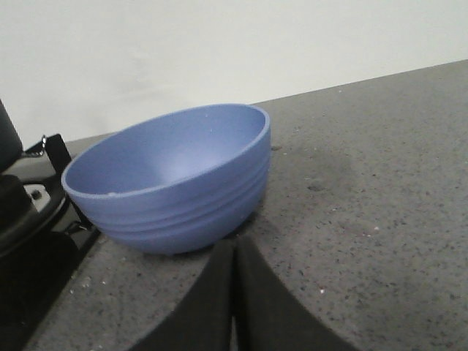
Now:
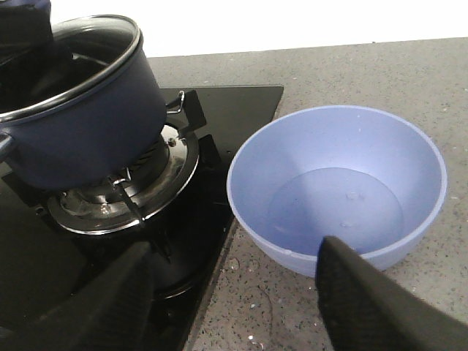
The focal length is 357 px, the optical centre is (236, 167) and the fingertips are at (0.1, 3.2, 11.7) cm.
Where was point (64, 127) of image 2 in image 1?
out of view
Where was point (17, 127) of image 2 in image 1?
out of view
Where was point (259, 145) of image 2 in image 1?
[109, 150]
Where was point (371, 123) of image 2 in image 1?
[219, 119]
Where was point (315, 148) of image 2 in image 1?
[173, 155]
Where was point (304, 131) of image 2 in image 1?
[158, 139]
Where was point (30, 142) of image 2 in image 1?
out of view
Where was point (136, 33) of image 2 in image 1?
out of view
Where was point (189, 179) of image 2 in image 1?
[48, 219]
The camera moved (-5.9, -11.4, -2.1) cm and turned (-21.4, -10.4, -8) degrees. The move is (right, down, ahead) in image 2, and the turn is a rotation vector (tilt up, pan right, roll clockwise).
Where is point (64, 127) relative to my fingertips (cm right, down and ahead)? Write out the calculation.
Match in image 1: out of view, so can't triangulate
Depth ≈ 27.5 cm
Right of the camera ≈ -13.1 cm
Down from the camera ≈ -3.1 cm
Offset = (right, down, depth) - fingertips = (-13.1, -3.1, 27.5) - (0.1, 3.2, 11.7) = (-13.2, -6.3, 15.8) cm
Between the fingers? no
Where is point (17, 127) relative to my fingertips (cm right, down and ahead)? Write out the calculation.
Match in image 1: out of view, so can't triangulate
Depth ≈ 26.8 cm
Right of the camera = (x - centre x) * depth / focal length = (17 - 236) * 26.8 / 357 = -16.4 cm
Down from the camera = (y - centre y) * depth / focal length = (127 - 167) * 26.8 / 357 = -3.0 cm
Offset = (right, down, depth) - fingertips = (-16.4, -3.0, 26.8) - (0.1, 3.2, 11.7) = (-16.5, -6.2, 15.1) cm
Between the fingers? no
